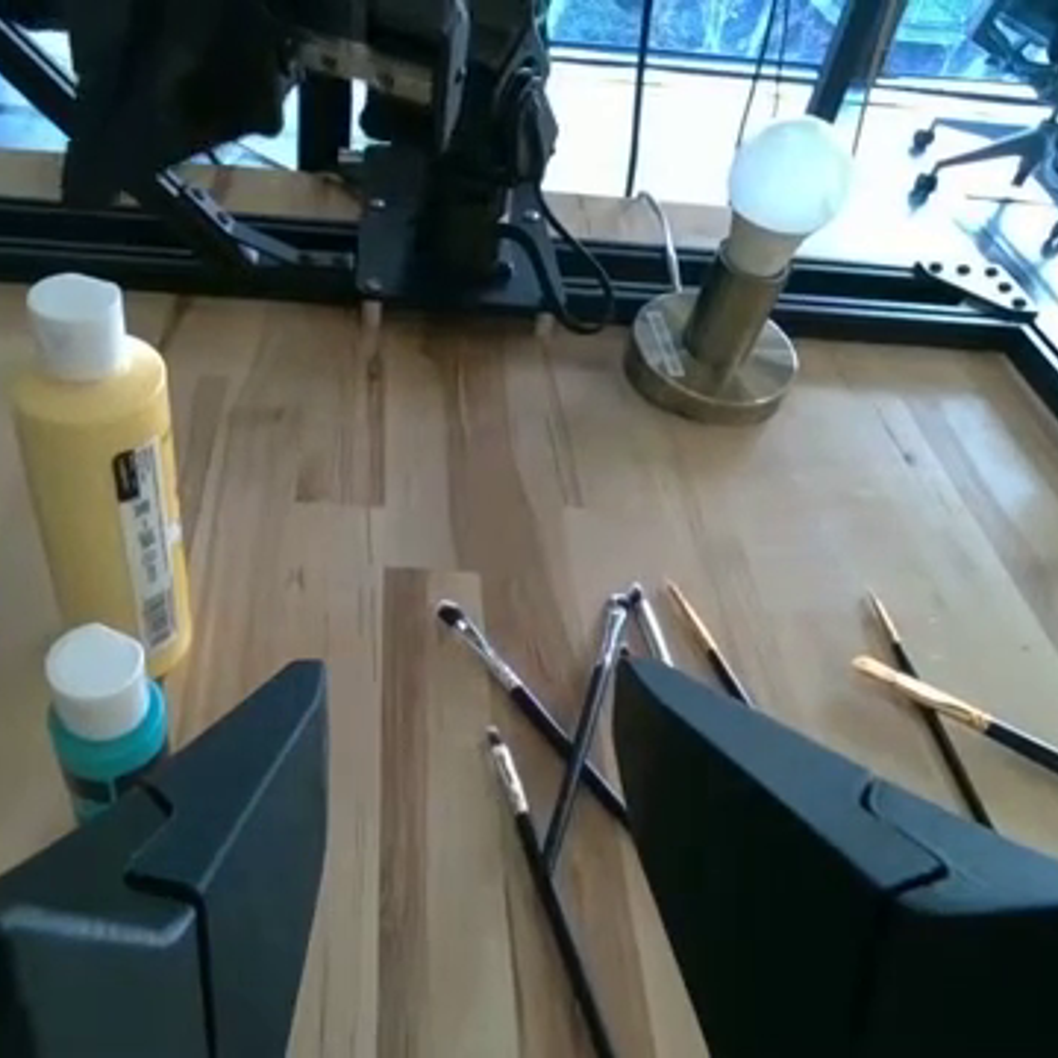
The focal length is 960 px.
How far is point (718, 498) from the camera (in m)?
0.492
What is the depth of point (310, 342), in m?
0.561
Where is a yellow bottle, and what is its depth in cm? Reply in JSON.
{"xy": [95, 392], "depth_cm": 29.0}
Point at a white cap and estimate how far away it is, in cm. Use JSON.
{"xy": [95, 659], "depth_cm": 26.7}
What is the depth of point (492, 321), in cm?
59.3
